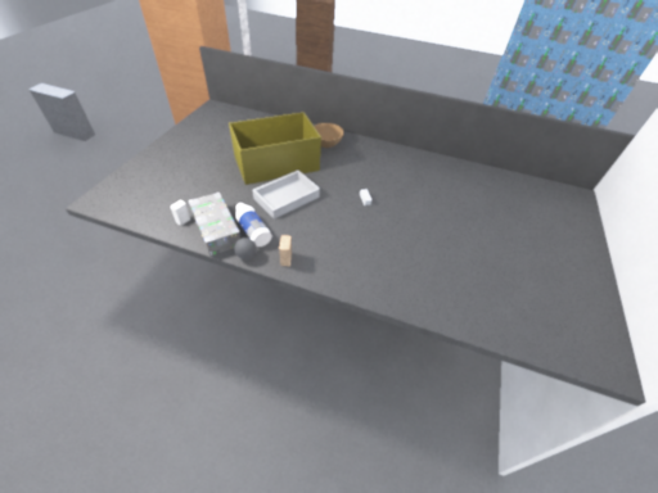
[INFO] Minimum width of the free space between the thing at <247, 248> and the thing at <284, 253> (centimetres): 7
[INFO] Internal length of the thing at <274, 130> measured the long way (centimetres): 27
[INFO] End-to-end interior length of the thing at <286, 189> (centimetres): 17
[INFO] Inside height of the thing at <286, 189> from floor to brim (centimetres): 3
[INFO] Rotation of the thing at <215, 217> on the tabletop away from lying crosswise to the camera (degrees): 62
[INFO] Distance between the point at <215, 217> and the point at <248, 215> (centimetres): 10
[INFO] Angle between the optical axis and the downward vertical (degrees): 42
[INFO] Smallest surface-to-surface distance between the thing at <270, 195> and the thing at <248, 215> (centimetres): 5
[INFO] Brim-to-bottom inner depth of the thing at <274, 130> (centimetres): 14
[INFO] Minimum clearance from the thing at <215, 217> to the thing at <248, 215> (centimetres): 2
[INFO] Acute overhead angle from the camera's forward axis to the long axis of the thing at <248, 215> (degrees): 36
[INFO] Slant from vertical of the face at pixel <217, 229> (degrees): 90
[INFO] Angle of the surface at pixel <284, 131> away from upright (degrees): 0
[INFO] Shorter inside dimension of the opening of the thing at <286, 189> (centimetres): 11
